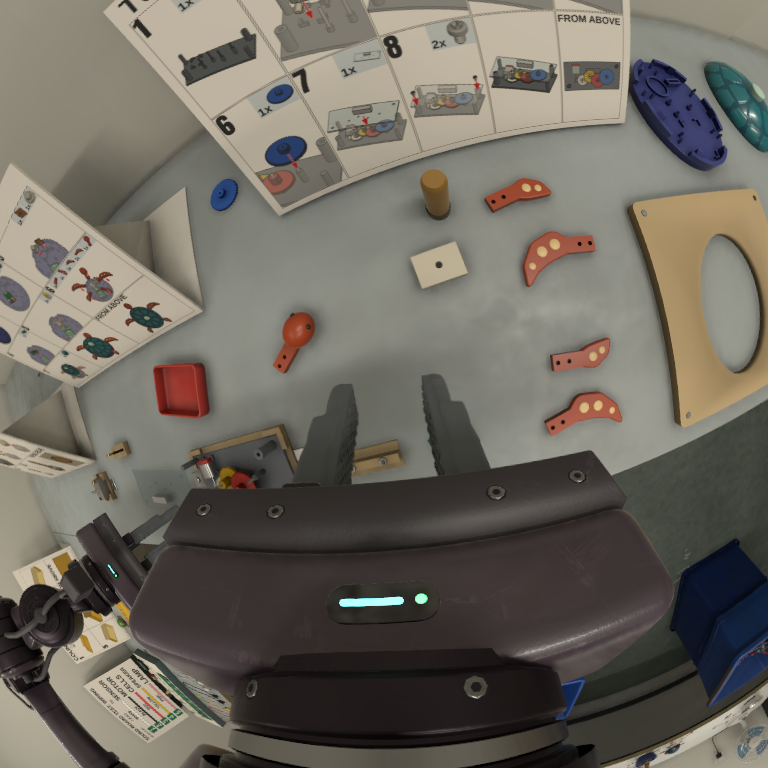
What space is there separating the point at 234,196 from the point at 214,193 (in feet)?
0.121

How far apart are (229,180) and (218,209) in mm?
41

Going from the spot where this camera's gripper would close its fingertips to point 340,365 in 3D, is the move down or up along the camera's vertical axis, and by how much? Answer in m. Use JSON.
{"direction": "up", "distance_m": 0.026}

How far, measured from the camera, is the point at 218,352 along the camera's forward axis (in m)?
0.375

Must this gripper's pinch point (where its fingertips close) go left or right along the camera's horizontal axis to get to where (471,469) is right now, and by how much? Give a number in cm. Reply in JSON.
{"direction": "right", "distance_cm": 2.3}

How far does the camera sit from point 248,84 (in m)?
0.178

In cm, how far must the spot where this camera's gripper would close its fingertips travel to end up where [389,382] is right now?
17.2

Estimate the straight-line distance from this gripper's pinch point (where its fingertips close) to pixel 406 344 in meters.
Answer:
0.169

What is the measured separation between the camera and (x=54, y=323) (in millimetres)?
295

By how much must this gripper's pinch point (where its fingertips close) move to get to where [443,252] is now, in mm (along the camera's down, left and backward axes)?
(-130, -53, -126)

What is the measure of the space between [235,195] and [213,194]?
4.0 cm

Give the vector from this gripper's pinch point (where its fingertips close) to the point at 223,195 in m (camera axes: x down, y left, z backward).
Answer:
(-0.242, 0.203, -0.168)

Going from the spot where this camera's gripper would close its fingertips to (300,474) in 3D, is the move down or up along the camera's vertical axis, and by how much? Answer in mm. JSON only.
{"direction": "down", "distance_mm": 23}

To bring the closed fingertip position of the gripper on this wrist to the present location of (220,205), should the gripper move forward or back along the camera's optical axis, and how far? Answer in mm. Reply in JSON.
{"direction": "forward", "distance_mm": 174}

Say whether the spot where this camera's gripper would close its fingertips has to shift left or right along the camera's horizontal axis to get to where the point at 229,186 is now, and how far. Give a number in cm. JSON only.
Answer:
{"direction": "left", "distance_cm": 19.6}

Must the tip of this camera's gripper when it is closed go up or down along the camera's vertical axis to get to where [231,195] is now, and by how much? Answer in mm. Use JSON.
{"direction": "up", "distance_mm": 240}

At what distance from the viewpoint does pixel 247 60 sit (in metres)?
0.157

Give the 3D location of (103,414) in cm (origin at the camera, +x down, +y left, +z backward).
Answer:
(5.8, 52.9, -46.2)

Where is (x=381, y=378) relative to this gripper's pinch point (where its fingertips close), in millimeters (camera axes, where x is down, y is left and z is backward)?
(-12, 5, -173)

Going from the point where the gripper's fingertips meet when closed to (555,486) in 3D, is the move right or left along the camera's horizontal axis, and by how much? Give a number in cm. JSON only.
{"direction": "right", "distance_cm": 3.6}
